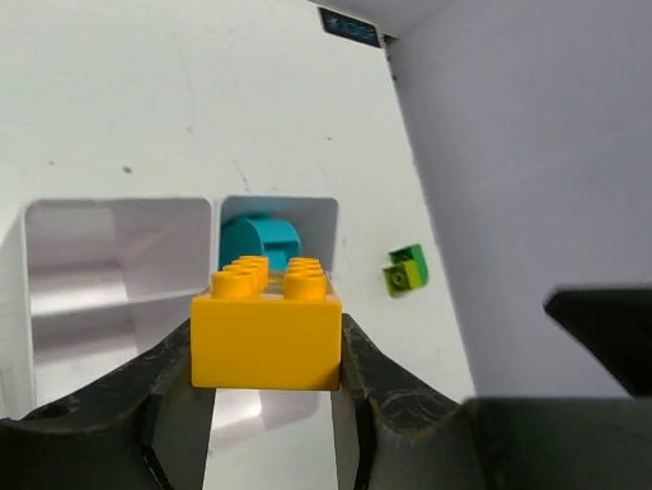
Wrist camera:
The camera sees the point at (268, 195) at a depth of 11.6 in.
The camera sees the point at (597, 382) at a depth of 22.6 in.
The camera sees the point at (526, 155) at a depth of 24.4 in.
The camera sees the point at (8, 127) at a depth of 13.0 in.
The camera sees the point at (605, 152) at a depth of 22.1 in.
The camera sees the point at (97, 29) at a depth of 15.5 in.
The point at (94, 349) has a depth from the camera of 12.9 in.
